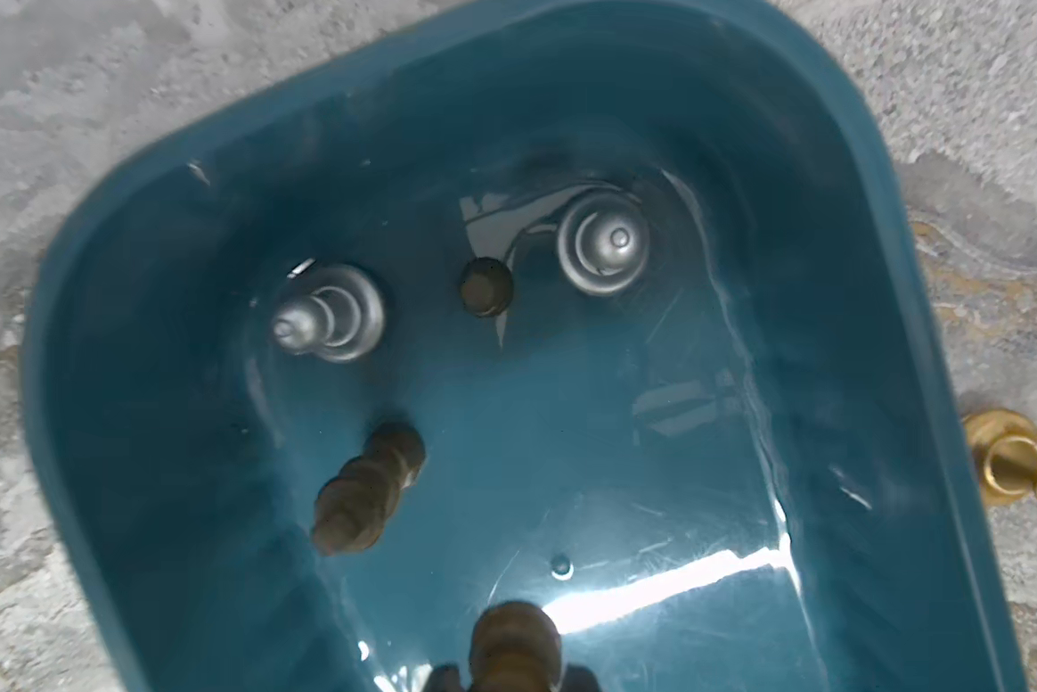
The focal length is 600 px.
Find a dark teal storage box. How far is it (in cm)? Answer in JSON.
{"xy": [705, 435], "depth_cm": 16.7}
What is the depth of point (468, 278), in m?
0.143
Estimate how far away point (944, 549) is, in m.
0.108
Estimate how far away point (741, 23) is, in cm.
9.6
